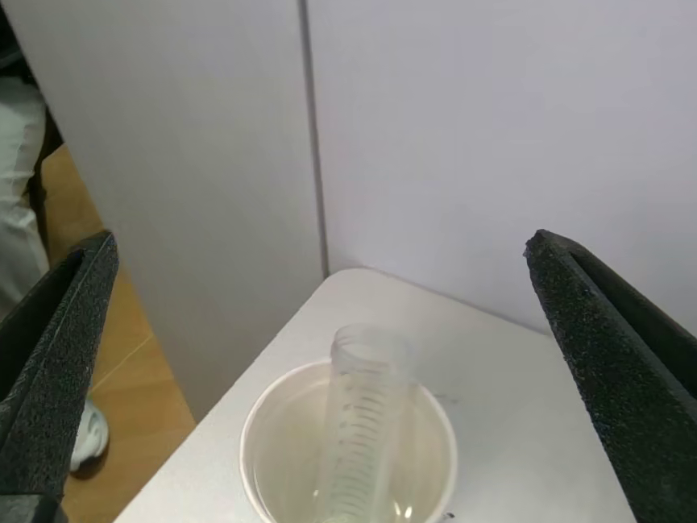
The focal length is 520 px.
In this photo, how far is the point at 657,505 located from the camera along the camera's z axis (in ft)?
0.272

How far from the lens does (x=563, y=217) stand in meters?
0.303

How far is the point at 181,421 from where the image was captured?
120.3 cm

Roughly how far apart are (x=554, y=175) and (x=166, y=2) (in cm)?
29.8

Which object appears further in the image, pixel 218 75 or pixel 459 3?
pixel 218 75

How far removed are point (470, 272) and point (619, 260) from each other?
0.094m

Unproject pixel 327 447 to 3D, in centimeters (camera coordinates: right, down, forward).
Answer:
(-0.9, 7.7, 21.7)

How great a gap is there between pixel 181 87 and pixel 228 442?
0.301 m

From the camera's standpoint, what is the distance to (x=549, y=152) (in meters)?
0.282

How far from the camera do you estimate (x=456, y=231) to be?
0.354 meters

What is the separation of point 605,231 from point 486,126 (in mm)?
84

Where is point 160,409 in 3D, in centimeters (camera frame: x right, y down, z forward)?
(-46.1, 36.4, 122.6)

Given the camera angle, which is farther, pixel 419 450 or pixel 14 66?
pixel 14 66

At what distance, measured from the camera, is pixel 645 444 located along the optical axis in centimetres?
8.6

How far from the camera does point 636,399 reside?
8.8 cm

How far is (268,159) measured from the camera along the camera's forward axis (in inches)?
16.76
